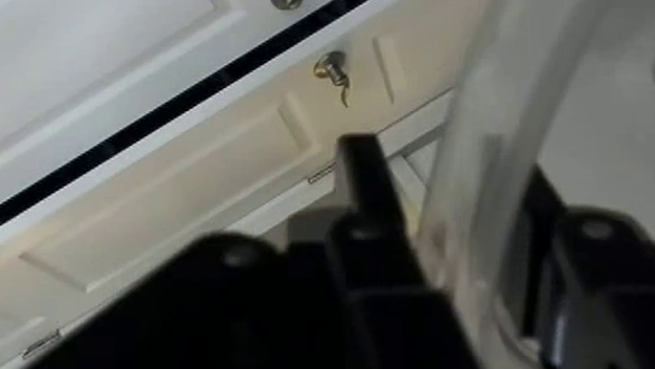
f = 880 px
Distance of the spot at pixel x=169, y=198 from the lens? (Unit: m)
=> 1.76
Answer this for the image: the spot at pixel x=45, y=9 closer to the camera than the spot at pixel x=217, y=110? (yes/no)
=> Yes
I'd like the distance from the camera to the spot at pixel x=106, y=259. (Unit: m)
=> 1.83
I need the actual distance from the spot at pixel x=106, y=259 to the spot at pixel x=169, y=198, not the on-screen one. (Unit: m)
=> 0.20
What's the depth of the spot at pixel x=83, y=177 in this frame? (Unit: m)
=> 1.60
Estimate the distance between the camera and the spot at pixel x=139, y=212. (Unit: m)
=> 1.75
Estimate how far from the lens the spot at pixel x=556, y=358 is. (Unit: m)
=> 0.13
